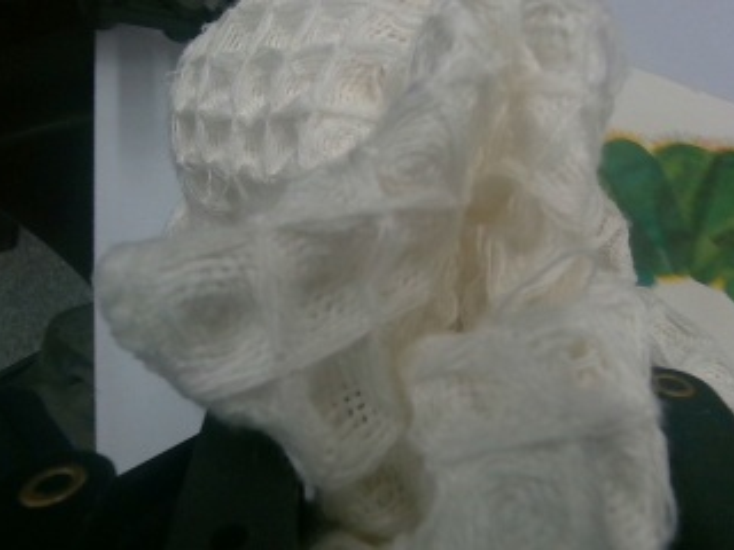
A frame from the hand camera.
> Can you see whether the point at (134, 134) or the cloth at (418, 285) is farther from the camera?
The point at (134, 134)
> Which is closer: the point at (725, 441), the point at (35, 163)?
The point at (725, 441)
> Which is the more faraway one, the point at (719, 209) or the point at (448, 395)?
The point at (719, 209)
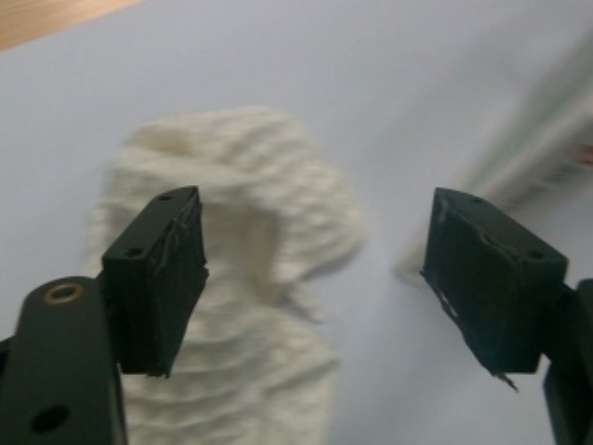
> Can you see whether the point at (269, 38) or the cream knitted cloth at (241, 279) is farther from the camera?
The point at (269, 38)
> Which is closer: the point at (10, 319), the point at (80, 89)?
The point at (10, 319)
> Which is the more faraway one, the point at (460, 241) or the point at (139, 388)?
The point at (139, 388)
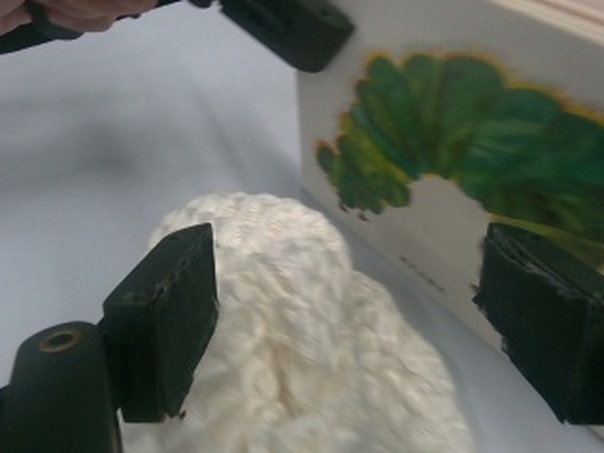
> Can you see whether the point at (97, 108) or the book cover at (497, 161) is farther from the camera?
The point at (97, 108)
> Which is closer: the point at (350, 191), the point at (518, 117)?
The point at (518, 117)
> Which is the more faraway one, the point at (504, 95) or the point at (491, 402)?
The point at (491, 402)
